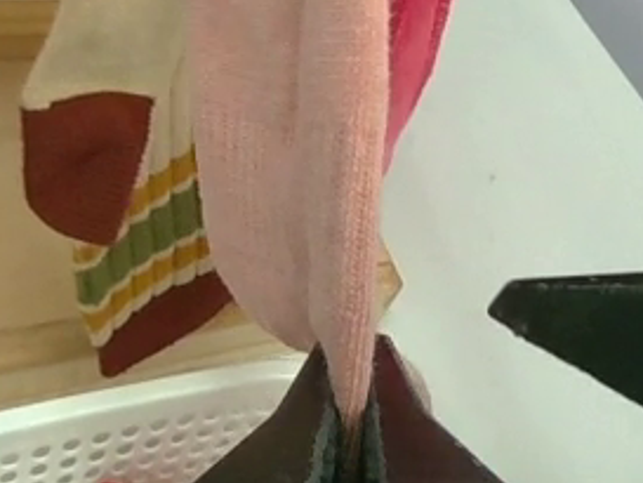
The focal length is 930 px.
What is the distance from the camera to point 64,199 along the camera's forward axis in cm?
26.0

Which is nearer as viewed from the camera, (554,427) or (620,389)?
(620,389)

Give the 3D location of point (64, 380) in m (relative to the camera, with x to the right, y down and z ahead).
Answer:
(-0.115, 0.062, 0.418)

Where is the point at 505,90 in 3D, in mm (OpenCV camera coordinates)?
(141, -115, 702)

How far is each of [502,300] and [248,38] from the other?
0.297ft

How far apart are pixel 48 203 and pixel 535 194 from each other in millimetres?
443

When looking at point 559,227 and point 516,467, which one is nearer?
point 516,467

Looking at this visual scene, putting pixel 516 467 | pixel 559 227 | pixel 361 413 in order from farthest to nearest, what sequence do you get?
1. pixel 559 227
2. pixel 516 467
3. pixel 361 413

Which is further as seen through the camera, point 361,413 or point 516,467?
point 516,467

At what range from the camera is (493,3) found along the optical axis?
76.9 centimetres

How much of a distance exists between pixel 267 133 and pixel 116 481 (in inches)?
11.27

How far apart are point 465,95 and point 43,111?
1.584 ft

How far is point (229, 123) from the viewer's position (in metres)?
0.150

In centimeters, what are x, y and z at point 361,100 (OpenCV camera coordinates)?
(0.5, -1.7, 11.4)

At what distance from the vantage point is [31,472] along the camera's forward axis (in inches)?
14.20

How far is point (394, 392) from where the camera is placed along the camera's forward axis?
0.382ft

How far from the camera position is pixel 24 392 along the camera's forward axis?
40.9cm

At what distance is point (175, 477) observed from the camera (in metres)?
0.412

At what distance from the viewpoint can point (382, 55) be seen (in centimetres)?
11.5

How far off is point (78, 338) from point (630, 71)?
602 millimetres

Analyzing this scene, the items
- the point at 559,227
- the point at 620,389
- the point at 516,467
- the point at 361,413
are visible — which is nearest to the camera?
the point at 361,413

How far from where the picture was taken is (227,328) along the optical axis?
0.444m
